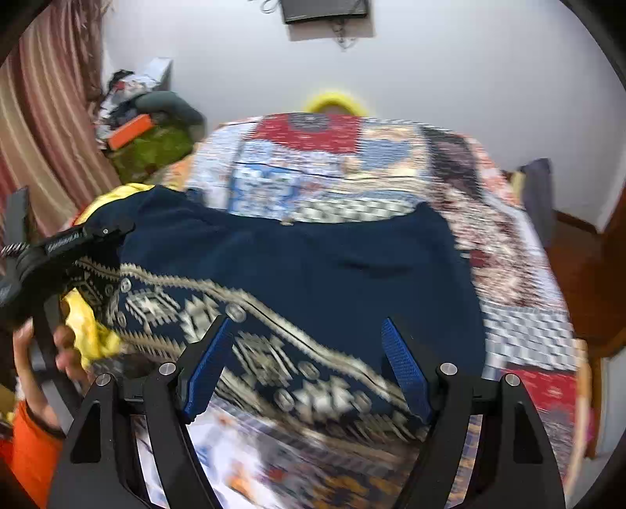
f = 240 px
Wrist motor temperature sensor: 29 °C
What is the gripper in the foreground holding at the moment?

The gripper is open and isn't holding anything.

How far is the patchwork bedspread at (352, 156) from me, looking through this camera?

The camera's distance to the patchwork bedspread at (352, 156) comes out to 18.1 inches.

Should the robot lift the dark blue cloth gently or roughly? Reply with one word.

Gently

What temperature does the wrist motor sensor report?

The wrist motor sensor reports 29 °C.

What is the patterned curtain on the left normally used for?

Covering a window

How much greater is the camera distance to the spot at (163, 123) than to the spot at (450, 200)?

How much farther the spot at (163, 123) is than the spot at (450, 200) from the camera: 28.7 inches.

